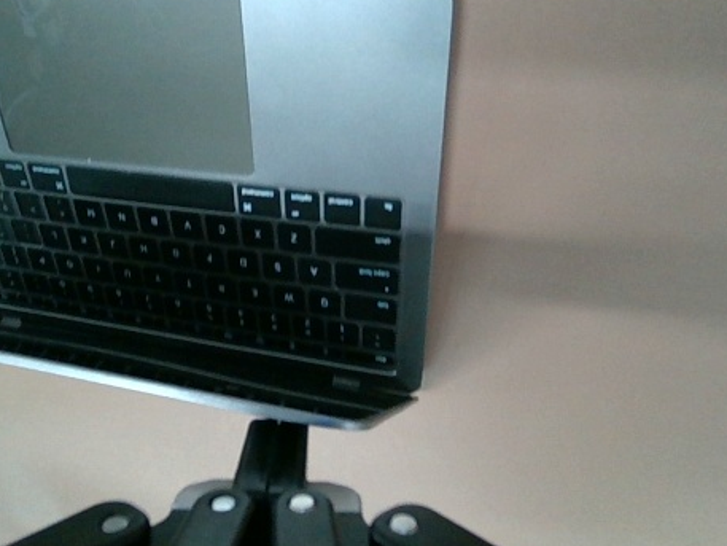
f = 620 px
ok so the keyboard at pixel <174, 255> and pixel <314, 524>, which one is further away from the camera in this shot
Answer:
the keyboard at pixel <174, 255>
ok so pixel <431, 19> and pixel <438, 462>, which one is further away from the camera in this shot
Answer:
pixel <438, 462>
ok so pixel <296, 188> and pixel <637, 511>, which one is further away from the camera in this shot
Answer:
pixel <637, 511>
From the camera, how far is pixel <635, 389>, in mm?
Answer:
314 millimetres
What is the distance between the keyboard at pixel <174, 255> and pixel <438, 462>, measured point to point, in mm?
Answer:
196 millimetres
Give me the depth of pixel <245, 352>. I need it in mm.
Answer:
347 millimetres
